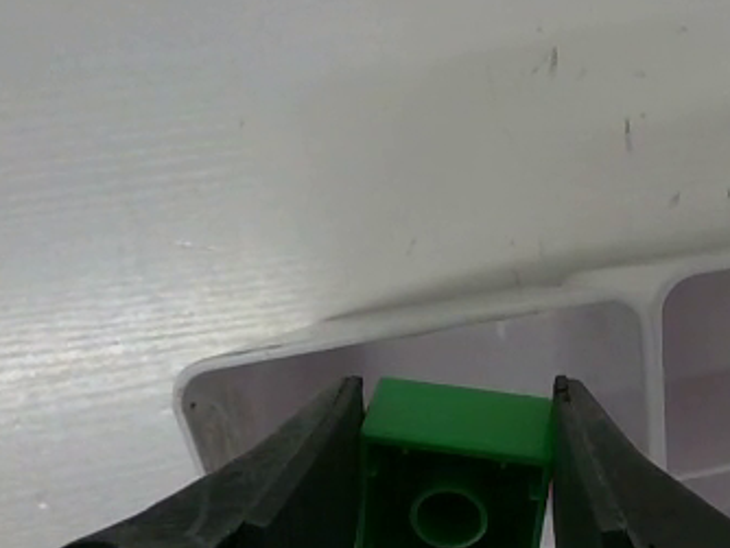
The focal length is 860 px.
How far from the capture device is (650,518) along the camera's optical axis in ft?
0.270

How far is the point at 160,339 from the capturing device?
0.309m

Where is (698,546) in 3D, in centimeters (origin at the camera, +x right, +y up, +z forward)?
(3.0, -2.5, 7.4)

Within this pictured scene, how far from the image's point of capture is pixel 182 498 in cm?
9.6

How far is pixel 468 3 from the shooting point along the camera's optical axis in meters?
0.301

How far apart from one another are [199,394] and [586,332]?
158 mm

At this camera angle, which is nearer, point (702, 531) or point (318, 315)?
point (702, 531)

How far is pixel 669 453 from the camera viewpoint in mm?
215

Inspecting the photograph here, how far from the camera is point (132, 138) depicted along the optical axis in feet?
1.011

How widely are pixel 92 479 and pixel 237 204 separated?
0.108 metres

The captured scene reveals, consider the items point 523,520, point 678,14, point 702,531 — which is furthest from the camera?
point 678,14

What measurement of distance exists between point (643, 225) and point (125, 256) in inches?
7.14

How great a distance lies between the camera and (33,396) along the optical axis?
1.022 feet

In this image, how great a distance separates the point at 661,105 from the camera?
297mm

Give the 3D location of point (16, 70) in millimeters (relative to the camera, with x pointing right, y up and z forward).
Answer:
(-117, 69, 310)

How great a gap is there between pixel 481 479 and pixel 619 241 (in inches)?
6.97

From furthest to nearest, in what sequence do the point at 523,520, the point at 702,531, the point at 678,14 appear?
the point at 678,14
the point at 523,520
the point at 702,531

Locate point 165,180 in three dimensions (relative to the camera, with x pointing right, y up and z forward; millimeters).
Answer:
(-67, 32, 308)

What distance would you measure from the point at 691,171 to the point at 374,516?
0.204 m

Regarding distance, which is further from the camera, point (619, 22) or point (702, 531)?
point (619, 22)

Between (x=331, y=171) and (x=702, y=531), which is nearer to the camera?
(x=702, y=531)

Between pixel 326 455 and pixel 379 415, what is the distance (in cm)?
3.0

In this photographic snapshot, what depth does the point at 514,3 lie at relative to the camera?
0.983ft
